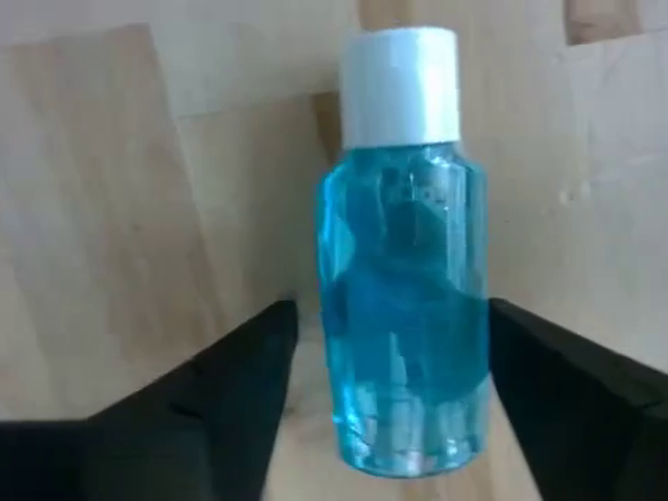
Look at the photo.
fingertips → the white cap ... 5.8 cm
